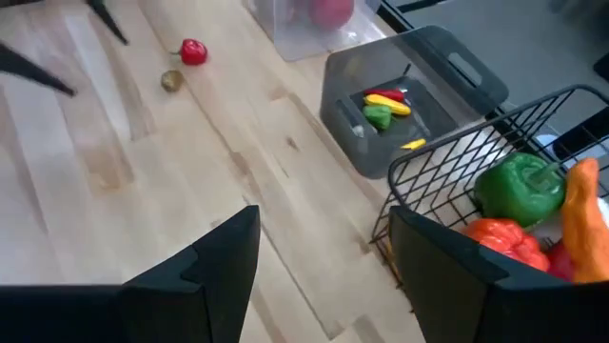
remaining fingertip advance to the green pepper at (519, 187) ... 18.6 centimetres
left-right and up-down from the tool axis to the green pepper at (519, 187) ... right: 20.6 centimetres / down: 6.9 centimetres
